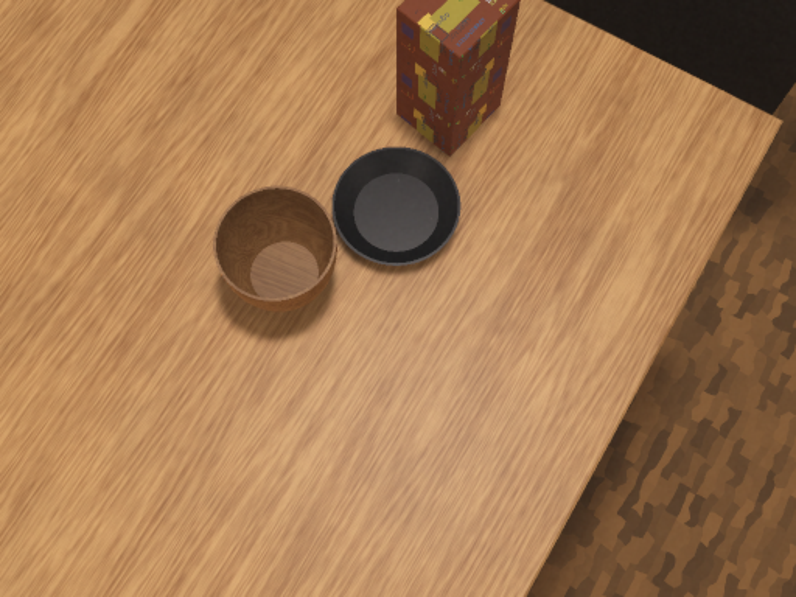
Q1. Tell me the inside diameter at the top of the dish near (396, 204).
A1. 9.6 cm.

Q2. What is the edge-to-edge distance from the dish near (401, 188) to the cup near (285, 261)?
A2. 1.4 cm.

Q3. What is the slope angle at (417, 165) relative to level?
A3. 43°.

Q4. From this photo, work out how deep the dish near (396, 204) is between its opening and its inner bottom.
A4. 1.4 cm.

